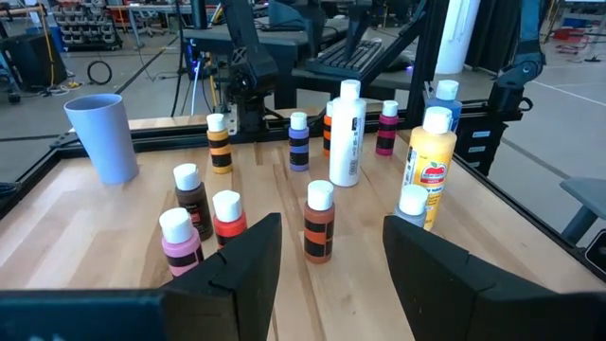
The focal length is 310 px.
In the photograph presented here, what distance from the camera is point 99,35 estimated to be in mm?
4687

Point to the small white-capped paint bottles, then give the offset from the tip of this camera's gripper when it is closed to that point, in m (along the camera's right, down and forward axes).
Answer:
(320, 220), offset (0.005, 0.030, 0.213)

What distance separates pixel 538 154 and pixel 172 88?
11.681 feet

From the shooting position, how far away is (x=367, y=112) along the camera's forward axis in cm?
72.4

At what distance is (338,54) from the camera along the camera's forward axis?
90.0cm

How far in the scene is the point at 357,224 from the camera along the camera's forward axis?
0.420m

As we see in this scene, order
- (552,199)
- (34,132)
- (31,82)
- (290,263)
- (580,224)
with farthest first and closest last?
(31,82)
(34,132)
(552,199)
(580,224)
(290,263)

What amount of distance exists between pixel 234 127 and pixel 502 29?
411.9 centimetres

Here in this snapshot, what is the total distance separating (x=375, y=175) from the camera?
52.6cm

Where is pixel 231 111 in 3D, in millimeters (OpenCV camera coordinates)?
(-160, -134, 662)

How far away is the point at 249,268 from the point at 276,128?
59.6 cm

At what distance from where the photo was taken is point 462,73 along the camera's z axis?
389.5cm

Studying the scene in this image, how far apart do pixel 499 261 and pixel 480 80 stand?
3.989m

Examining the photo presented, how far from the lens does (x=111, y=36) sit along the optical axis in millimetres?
4737

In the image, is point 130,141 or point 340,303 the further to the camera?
point 130,141

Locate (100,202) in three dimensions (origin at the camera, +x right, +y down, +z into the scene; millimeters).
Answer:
(-309, 44, 459)

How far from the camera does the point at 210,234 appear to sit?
0.397 metres

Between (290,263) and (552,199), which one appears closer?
(290,263)
